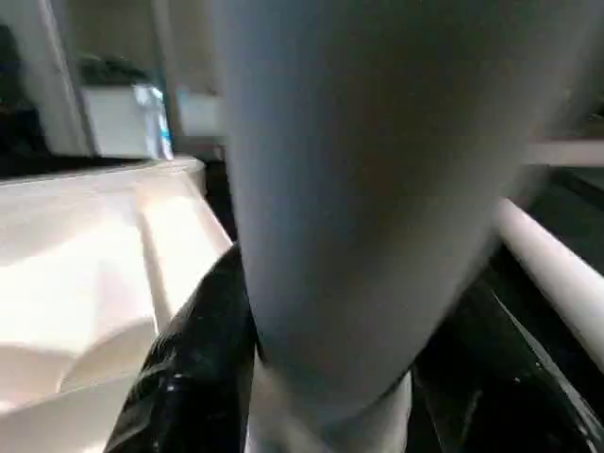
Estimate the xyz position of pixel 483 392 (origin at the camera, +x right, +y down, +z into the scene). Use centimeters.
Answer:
(3.1, 2.7, 6.3)

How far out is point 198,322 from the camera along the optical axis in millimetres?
67

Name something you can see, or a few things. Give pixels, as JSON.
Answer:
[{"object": "leg", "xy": [330, 217]}]

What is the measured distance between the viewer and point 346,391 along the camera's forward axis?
78 mm

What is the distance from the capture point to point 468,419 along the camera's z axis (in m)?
0.067

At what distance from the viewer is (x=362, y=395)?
0.080 m

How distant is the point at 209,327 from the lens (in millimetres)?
66

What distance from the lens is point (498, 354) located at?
6.2 cm

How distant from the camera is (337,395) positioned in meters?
0.079

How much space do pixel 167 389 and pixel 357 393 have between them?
41 millimetres

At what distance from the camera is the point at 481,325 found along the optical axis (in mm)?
68

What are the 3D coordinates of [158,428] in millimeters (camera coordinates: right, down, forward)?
(-20, 27, 51)
